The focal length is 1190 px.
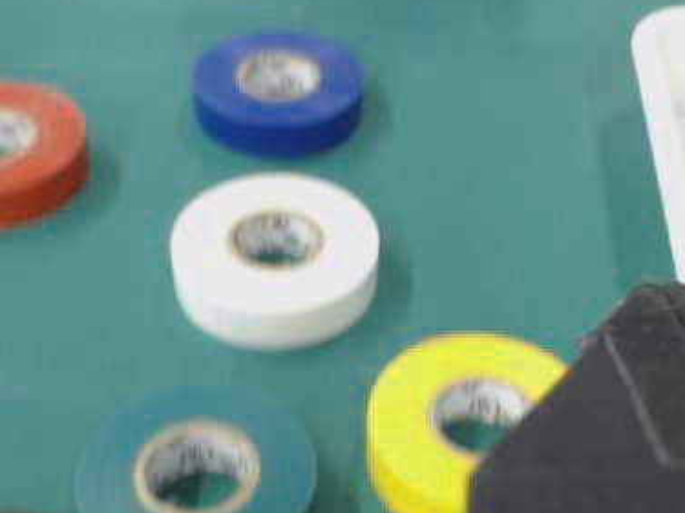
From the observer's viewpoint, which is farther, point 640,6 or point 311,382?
point 640,6

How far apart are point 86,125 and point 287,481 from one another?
227 millimetres

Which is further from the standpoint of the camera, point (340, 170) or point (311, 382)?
point (340, 170)

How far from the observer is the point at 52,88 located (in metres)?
0.543

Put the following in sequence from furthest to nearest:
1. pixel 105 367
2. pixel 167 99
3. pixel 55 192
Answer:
pixel 167 99 > pixel 55 192 > pixel 105 367

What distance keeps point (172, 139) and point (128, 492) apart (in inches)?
7.95

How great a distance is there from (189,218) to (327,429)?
10.2 centimetres

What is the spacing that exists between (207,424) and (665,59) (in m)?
0.279

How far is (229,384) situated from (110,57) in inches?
9.17

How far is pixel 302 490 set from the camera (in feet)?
1.162

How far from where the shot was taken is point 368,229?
0.443m

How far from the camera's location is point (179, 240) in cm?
43.8

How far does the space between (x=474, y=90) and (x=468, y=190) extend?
7.7 cm

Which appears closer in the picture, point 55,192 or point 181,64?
point 55,192

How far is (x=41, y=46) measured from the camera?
569 millimetres

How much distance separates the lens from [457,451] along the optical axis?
364 millimetres

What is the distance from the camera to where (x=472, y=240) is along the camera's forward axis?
0.470m

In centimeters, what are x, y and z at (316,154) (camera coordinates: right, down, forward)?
(-1.1, -4.4, 51.0)

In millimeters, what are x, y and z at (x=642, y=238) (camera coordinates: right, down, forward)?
(121, -7, 473)

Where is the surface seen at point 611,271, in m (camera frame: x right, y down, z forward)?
(0.105, 0.006, 0.457)

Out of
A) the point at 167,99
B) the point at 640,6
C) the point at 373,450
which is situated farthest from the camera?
the point at 640,6

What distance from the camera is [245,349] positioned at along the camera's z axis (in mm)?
423

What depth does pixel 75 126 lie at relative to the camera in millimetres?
488
